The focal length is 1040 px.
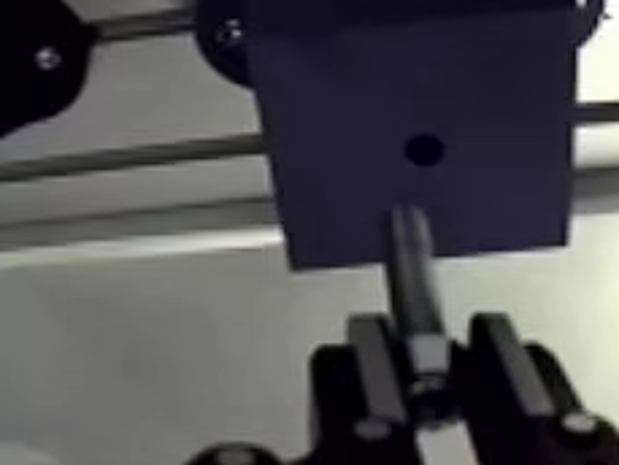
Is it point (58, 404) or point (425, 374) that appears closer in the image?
point (425, 374)

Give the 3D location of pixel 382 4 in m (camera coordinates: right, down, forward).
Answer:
(0.017, -0.051, 0.229)

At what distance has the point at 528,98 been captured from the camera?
23.6 centimetres

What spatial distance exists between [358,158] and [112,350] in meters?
0.181

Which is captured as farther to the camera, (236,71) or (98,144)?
(98,144)

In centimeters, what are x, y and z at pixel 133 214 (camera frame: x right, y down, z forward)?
(-6.1, -0.6, 35.6)

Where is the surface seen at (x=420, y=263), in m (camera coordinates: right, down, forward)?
(0.021, 0.006, 0.194)

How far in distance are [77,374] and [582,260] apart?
20.0 cm

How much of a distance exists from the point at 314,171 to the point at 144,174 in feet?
0.356

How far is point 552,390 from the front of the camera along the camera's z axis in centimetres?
15.3

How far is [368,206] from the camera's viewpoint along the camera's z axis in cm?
26.0

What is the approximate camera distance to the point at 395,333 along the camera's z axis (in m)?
0.171

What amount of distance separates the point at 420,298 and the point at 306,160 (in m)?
0.071

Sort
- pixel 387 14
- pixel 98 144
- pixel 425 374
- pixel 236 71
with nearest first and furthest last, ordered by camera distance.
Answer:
pixel 425 374
pixel 387 14
pixel 236 71
pixel 98 144

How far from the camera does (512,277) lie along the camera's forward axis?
0.365m

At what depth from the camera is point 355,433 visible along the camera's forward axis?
5.33 inches

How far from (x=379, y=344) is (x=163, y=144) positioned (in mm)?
192

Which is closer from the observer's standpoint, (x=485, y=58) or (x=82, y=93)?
(x=485, y=58)

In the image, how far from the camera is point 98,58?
310 millimetres

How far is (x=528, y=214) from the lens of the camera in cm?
26.1

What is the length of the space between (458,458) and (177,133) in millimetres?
205

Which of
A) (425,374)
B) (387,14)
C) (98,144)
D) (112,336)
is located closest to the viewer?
(425,374)

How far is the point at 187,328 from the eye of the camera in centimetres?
38.5
